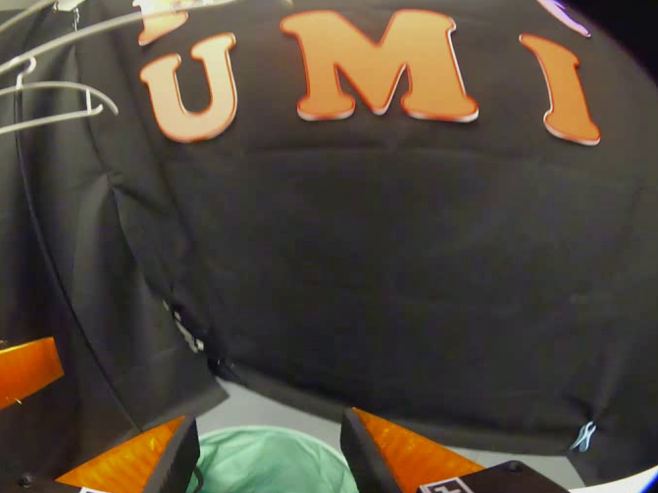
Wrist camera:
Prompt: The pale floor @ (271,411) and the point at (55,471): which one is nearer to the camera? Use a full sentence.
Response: Out of the pale floor @ (271,411) and the point at (55,471), closest to the camera is the point at (55,471).

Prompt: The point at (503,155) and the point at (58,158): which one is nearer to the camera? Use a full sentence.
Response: Out of the point at (503,155) and the point at (58,158), closest to the camera is the point at (503,155).

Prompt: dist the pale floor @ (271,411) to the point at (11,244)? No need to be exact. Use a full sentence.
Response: From the pale floor @ (271,411) to the point at (11,244) it is 120 centimetres.

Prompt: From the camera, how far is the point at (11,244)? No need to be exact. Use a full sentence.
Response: From the lens, the point at (11,244) is about 54 centimetres away.

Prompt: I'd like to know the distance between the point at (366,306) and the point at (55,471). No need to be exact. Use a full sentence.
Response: The point at (55,471) lies at a distance from the point at (366,306) of about 126 centimetres.

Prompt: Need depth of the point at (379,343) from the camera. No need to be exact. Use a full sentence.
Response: Seen from the camera, the point at (379,343) lies at a depth of 88 centimetres.

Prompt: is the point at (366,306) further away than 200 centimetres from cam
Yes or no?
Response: No

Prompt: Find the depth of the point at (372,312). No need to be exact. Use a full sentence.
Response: In this image, the depth of the point at (372,312) is roughly 84 centimetres.

